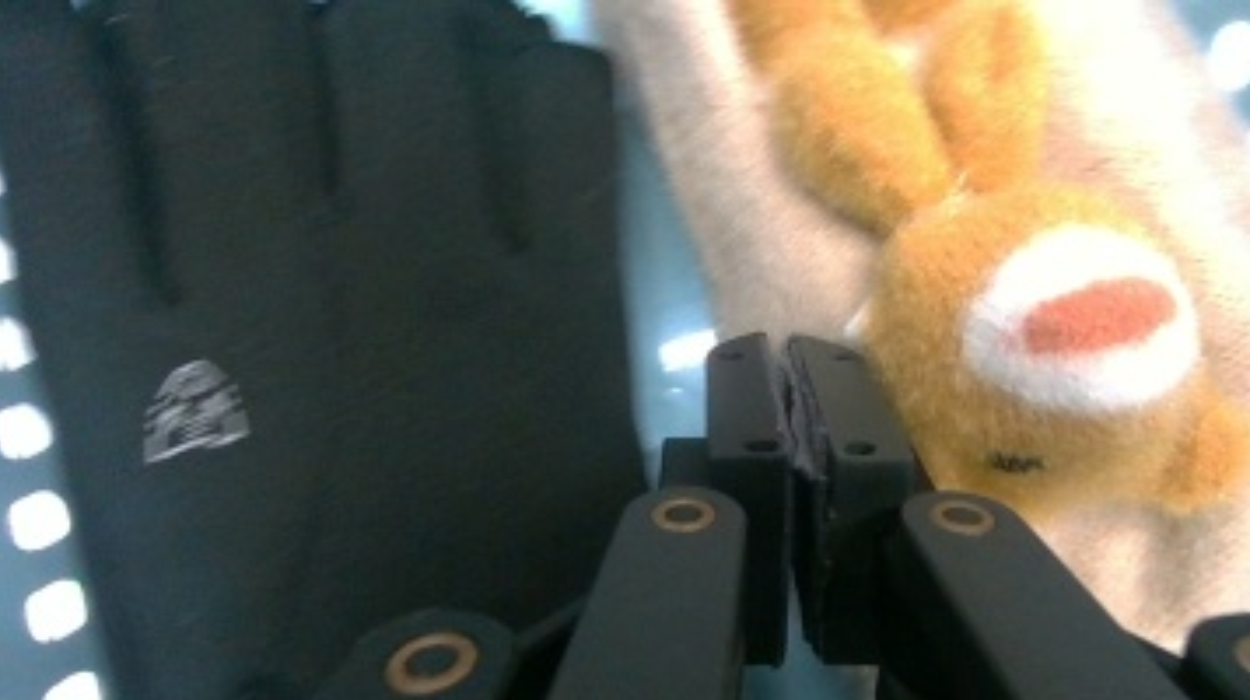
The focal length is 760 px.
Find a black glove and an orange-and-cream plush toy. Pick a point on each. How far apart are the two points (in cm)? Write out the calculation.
Black glove: pixel (313, 183), depth: about 11.6 cm
Orange-and-cream plush toy: pixel (1031, 327), depth: about 7.6 cm
Offset across the image: about 9.8 cm
Depth offset = 11.6 - 7.6 = 4.0 cm
Straight-line distance = sqrt(offset across the image^2 + depth offset^2) = sqrt(9.8^2 + 4.0^2) = 10.6 cm
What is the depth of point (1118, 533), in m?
0.092
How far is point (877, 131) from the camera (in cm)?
9.4
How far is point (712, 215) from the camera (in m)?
0.111
